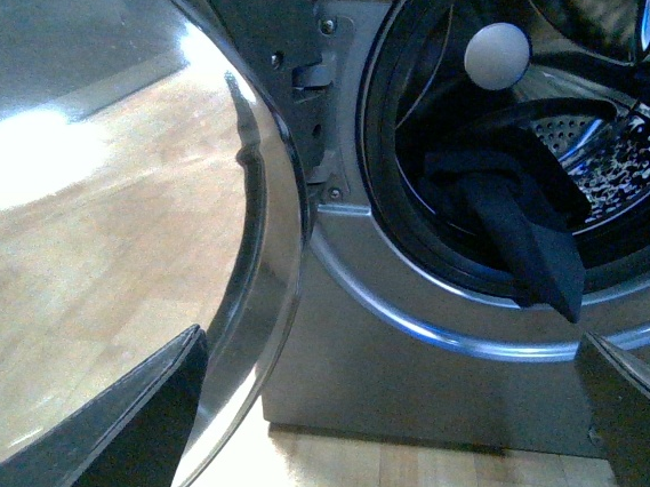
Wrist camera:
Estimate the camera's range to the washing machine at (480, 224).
0.51 m from the camera.
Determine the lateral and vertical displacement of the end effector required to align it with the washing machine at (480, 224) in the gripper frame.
You'd move 0.14 m to the right and 0.15 m down.
